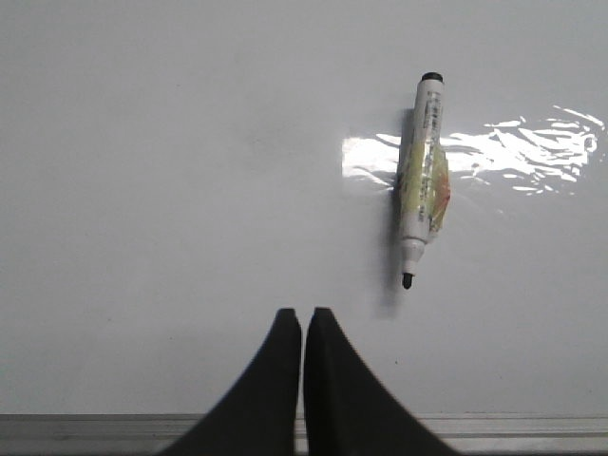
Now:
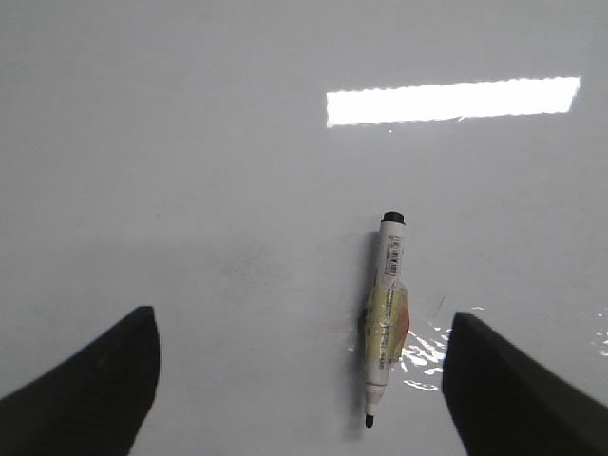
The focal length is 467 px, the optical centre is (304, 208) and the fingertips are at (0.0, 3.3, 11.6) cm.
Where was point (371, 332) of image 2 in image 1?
[408, 187]
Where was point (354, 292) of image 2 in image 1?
[388, 165]
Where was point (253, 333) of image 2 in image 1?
[275, 202]
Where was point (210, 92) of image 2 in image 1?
out of view
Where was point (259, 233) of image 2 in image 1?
[284, 105]
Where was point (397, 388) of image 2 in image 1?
[436, 265]
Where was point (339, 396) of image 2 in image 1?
[371, 270]
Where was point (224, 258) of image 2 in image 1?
[246, 129]
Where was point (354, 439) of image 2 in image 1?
[388, 316]
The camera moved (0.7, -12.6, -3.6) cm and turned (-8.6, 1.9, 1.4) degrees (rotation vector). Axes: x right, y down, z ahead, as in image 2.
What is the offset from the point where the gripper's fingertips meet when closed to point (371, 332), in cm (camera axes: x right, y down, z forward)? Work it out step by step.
In image 1: (408, 187)
Lens distortion: small
Corrected for the turn = (408, 187) rotated by (8.6, -1.9, -1.4) degrees = (392, 114)
Parallax in y = 114 - 332 = -218 px
Pixels from centre = 114 - 208 = -94 px
Depth = (focal length * move down - pixels from centre * move ahead) / parallax = (467 * (-12.6) - (-94) * (-3.6)) / (-218) = (-5884.2 - 338.4) / (-218) = -6222.6 / (-218) = 28.5 cm
Right of the camera = (x - centre x) * depth / focal length = (371 - 304) * 28.5 / 467 = 4.1 cm
Down from the camera = (y - centre y) * depth / focal length = (332 - 208) * 28.5 / 467 = 7.6 cm
From the fingertips = (right, down, depth) - fingertips = (4.1, 7.6, 28.5) - (0.0, 3.3, 11.6) = (4.1, 4.3, 16.9) cm
If I closed now, would that point be between the fingertips? no
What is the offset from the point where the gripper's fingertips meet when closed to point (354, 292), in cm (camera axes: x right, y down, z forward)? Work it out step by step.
In image 1: (388, 165)
Lens distortion: small
Corrected for the turn = (388, 165) rotated by (8.6, -1.9, -1.4) degrees = (372, 91)
Parallax in y = 91 - 292 = -201 px
Pixels from centre = 91 - 208 = -117 px
Depth = (focal length * move down - pixels from centre * move ahead) / parallax = (467 * (-12.6) - (-117) * (-3.6)) / (-201) = (-5884.2 - 421.2) / (-201) = -6305.4 / (-201) = 31.4 cm
Right of the camera = (x - centre x) * depth / focal length = (354 - 304) * 31.4 / 467 = 3.4 cm
Down from the camera = (y - centre y) * depth / focal length = (292 - 208) * 31.4 / 467 = 5.6 cm
From the fingertips = (right, down, depth) - fingertips = (3.4, 5.6, 31.4) - (0.0, 3.3, 11.6) = (3.4, 2.3, 19.8) cm
If I closed now, would that point be between the fingertips? no
